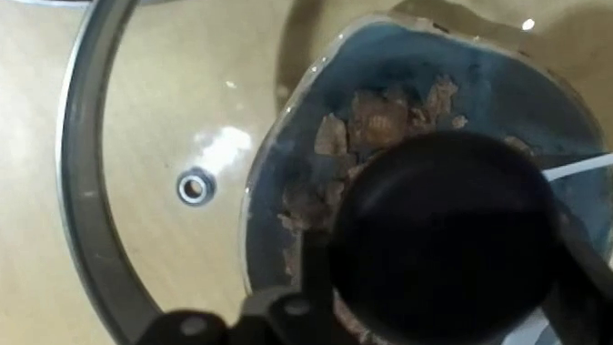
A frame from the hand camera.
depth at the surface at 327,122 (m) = 0.320
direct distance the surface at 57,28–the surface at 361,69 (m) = 0.141
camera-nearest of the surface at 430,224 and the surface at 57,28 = surface at 430,224
